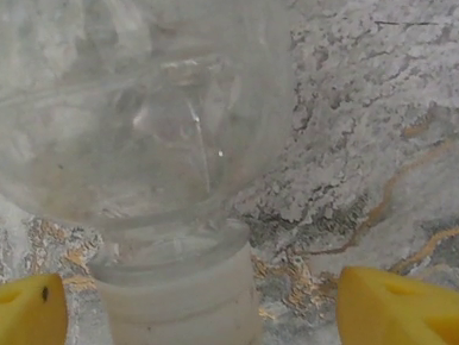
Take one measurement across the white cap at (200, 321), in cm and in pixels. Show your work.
True size ~ 2.7 cm
Edge pixels: (115, 342), (257, 307)
Apparent size = sqrt((257 - 115)**2 + (342 - 307)**2) = 146 px
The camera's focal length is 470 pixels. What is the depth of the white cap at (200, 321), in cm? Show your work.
Distance from the camera = focal length * true size / apparent size = 470 * 2.7 / 146 = 8.7 cm
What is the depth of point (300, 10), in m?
0.117
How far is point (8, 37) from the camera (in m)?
0.067
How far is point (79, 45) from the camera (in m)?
0.066
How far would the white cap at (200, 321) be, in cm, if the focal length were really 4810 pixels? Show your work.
Distance from the camera = focal length * true size / apparent size = 4810 * 2.7 / 146 = 89.0 cm
